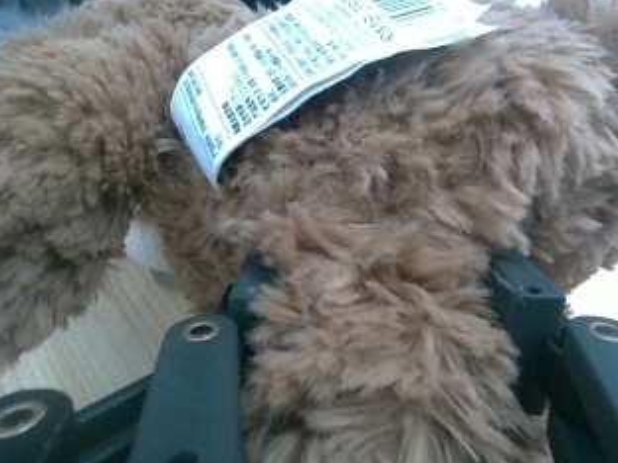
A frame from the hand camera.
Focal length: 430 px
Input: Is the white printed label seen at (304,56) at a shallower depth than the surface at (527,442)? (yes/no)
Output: no
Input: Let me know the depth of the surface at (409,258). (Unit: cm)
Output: 7.6
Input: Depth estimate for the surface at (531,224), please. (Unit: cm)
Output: 8.4
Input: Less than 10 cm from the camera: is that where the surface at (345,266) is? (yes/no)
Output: yes
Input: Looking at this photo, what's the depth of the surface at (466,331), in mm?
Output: 70
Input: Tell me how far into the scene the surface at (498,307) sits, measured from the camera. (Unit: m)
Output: 0.073
